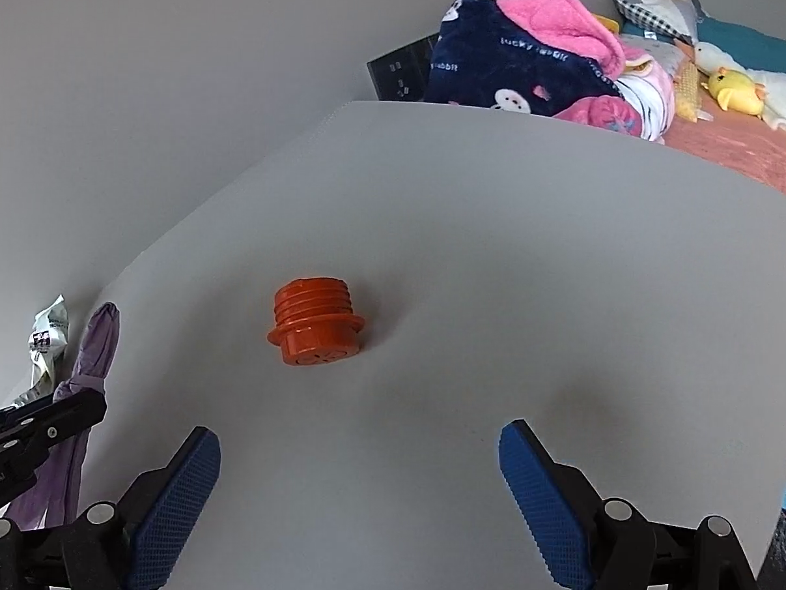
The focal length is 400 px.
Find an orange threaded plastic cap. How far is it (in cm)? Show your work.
Position in the image: (316, 321)
Opposite edges: (276, 324), (361, 317)
Size in pixels = sqrt((361 - 276)^2 + (324 - 317)^2) = 85 px
True size ≈ 3.7 cm
Depth = focal length * true size / size in pixels = 400 * 3.7 / 85 = 17.4 cm
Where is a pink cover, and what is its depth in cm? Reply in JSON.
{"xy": [554, 15], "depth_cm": 33.3}
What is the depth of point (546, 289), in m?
0.182
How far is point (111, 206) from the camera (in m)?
0.323
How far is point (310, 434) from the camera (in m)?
0.174
